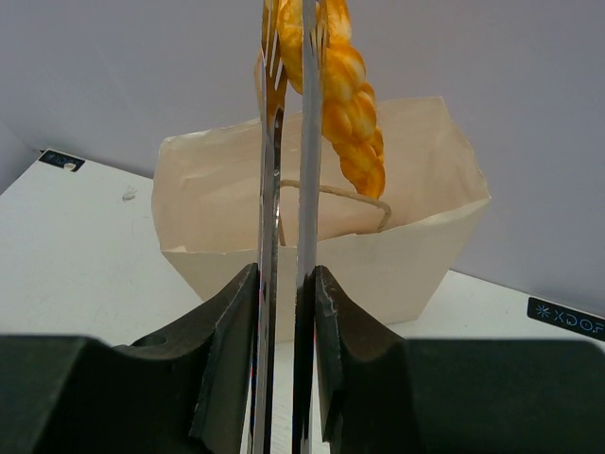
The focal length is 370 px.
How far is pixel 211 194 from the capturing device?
0.396 m

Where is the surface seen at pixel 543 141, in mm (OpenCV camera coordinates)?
(233, -88, 355)

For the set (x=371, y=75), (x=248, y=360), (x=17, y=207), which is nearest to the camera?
(x=248, y=360)

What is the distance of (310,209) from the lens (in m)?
0.150

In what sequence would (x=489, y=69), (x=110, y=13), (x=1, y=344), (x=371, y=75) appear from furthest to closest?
(x=110, y=13) > (x=371, y=75) > (x=489, y=69) > (x=1, y=344)

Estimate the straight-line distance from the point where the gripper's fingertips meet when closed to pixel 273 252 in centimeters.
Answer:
1.1

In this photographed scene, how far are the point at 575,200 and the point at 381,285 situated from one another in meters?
0.232

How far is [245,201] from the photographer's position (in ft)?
1.373

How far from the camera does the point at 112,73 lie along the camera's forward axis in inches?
20.80

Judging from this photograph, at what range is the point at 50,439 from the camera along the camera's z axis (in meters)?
0.030

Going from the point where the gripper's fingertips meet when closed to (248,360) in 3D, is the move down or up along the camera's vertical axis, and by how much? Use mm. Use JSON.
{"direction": "down", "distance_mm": 22}

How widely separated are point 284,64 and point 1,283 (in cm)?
72.7

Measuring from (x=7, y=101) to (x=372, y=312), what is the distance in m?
0.780

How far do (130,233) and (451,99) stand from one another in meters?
0.571

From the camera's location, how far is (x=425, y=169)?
15.77 inches

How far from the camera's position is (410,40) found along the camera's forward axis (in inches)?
12.90

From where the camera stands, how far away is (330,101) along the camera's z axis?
17.8cm

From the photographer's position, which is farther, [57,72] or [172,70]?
[57,72]

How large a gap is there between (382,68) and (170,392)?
371 millimetres

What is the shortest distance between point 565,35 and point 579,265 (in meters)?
0.316

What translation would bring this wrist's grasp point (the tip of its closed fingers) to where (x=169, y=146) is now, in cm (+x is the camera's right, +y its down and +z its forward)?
(-11.4, -9.5, 18.5)

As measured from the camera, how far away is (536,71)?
0.307m

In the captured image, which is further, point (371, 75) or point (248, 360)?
point (371, 75)

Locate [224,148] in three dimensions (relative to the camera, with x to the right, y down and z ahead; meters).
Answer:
(-0.074, -0.080, 0.351)

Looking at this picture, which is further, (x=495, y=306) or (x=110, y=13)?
(x=495, y=306)

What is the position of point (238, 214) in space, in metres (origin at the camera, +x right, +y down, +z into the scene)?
(-0.074, -0.021, 0.430)

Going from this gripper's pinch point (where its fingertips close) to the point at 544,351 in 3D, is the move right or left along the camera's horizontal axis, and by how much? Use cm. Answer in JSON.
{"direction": "right", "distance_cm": 2.8}
